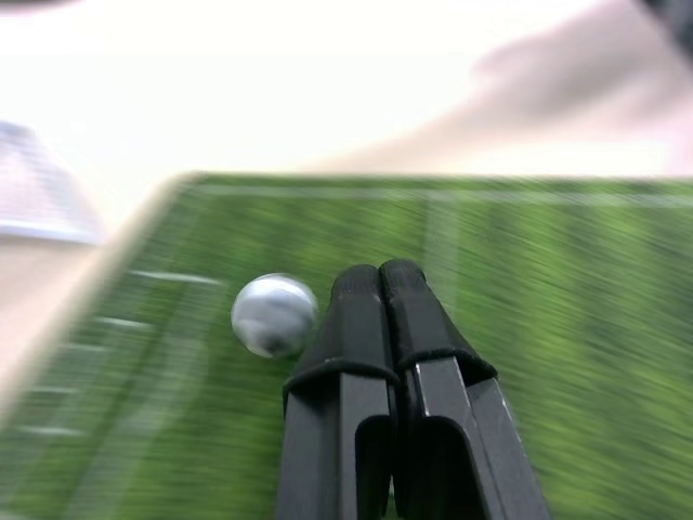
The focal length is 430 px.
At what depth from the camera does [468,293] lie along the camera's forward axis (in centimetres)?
13.1

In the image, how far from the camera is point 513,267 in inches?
5.38

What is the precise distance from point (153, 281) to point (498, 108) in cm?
18.3

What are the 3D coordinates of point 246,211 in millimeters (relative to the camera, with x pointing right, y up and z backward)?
(-43, 21, -182)

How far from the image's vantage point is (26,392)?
13.7cm

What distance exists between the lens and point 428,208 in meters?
0.17

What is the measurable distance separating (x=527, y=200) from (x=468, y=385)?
11.1 centimetres

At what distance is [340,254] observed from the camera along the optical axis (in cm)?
15.5

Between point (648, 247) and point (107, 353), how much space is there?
181 mm

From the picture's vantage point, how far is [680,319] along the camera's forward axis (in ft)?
0.38

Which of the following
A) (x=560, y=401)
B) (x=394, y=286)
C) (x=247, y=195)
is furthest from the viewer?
(x=247, y=195)

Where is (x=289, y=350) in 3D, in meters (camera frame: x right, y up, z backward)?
(-0.016, -0.025, -0.122)

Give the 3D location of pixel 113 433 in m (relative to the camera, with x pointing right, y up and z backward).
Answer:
(-0.070, -0.051, -0.126)

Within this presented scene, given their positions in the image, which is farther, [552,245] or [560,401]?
[552,245]

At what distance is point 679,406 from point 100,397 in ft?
0.53

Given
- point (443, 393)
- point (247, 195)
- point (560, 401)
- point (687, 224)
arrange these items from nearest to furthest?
point (443, 393)
point (560, 401)
point (687, 224)
point (247, 195)

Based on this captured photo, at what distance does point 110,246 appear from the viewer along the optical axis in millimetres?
184

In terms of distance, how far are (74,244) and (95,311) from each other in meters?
0.05

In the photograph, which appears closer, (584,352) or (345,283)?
(345,283)

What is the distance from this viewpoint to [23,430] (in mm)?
127

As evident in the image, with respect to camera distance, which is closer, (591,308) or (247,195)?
(591,308)

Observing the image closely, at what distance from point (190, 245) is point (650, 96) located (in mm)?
237

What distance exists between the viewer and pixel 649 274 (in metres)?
0.13
